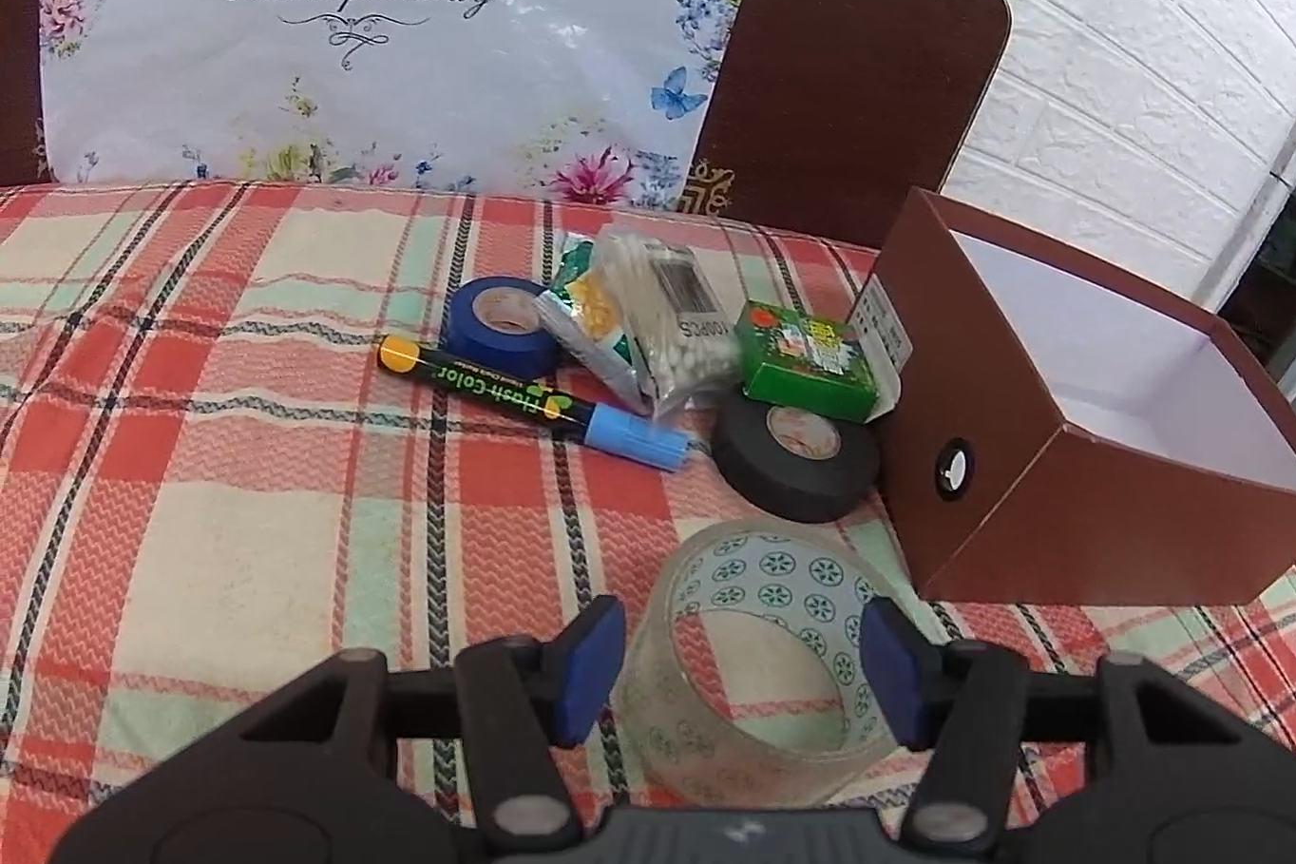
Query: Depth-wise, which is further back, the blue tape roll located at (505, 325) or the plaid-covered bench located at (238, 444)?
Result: The blue tape roll.
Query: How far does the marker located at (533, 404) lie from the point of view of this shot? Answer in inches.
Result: 10.6in.
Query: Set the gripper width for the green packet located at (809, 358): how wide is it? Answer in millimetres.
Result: 63mm.
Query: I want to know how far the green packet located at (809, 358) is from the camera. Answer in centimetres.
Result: 31.9cm.
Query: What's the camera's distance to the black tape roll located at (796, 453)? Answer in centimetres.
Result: 29.8cm.
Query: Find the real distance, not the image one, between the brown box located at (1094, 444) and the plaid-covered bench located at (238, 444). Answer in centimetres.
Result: 30.3cm.
